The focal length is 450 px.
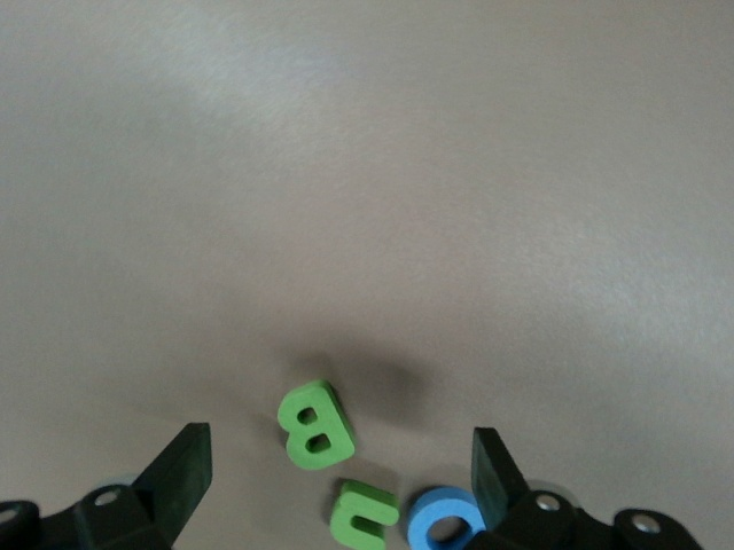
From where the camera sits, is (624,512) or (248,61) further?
(248,61)

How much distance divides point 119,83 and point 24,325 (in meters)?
0.102

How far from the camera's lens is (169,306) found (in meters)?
0.172

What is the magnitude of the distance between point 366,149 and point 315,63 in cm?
3.5

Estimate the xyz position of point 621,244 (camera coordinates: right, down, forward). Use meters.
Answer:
(0.093, -0.013, 0.163)

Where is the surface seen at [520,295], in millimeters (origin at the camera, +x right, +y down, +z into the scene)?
(56, 6, 167)

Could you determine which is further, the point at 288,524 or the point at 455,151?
the point at 288,524

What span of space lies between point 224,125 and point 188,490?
123 mm

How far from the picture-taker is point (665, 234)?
0.533 ft

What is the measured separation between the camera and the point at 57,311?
0.568ft

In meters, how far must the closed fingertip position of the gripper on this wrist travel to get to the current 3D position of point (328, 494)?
0.032

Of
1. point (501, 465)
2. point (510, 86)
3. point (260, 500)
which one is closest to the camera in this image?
point (501, 465)

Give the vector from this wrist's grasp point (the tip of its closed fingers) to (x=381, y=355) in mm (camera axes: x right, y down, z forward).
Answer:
(15, -33, 8)

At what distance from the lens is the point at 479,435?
0.466 feet

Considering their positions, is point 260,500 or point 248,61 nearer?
point 248,61

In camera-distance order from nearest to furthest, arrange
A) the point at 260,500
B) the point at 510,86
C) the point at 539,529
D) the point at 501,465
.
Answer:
the point at 539,529 < the point at 501,465 < the point at 510,86 < the point at 260,500

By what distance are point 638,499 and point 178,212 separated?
0.214m

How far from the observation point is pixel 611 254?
164mm

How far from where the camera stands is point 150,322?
0.567ft

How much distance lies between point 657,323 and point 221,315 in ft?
0.547

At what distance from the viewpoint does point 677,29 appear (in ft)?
0.499

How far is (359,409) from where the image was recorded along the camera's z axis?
0.176 m

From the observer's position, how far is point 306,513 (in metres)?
0.183

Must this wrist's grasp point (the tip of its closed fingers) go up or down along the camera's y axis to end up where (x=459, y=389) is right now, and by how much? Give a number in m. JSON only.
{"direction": "up", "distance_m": 0.020}

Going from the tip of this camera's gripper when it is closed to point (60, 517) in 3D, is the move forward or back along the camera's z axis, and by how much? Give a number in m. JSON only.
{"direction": "back", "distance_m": 0.060}

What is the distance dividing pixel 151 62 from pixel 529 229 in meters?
0.150

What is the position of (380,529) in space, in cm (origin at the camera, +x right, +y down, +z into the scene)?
(0.4, 10.2, 18.0)
